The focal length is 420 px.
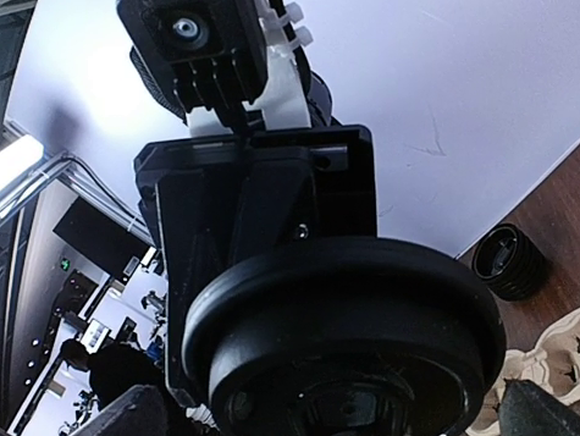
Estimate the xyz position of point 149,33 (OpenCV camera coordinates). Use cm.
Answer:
(-4.3, -5.4, 11.0)

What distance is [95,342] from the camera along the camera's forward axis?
10.443 ft

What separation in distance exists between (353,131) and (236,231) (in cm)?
6.2

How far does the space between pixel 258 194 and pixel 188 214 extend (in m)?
0.025

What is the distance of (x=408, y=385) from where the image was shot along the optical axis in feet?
0.302

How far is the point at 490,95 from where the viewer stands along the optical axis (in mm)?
599

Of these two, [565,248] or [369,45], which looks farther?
[369,45]

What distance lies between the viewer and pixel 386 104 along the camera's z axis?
25.18 inches

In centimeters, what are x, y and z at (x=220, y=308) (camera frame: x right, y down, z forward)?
(-1.6, 2.1, 9.3)

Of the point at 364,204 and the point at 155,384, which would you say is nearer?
the point at 364,204

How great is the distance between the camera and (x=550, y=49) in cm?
53.6

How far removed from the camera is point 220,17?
10.6cm

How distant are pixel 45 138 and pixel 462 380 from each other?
35.88 inches

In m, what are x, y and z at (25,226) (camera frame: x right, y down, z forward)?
(-2.747, 0.127, 3.705)

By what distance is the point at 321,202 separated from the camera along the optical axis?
0.178 metres

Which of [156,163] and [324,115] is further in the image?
[324,115]

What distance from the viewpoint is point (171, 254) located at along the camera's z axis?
13.1 centimetres

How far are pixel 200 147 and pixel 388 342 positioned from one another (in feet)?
0.386

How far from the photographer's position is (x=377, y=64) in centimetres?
60.5

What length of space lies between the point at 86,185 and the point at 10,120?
9.55 inches

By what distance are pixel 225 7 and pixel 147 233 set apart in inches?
31.76

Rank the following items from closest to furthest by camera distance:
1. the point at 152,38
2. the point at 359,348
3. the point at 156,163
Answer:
the point at 359,348, the point at 152,38, the point at 156,163

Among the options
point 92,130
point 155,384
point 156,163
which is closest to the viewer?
point 156,163
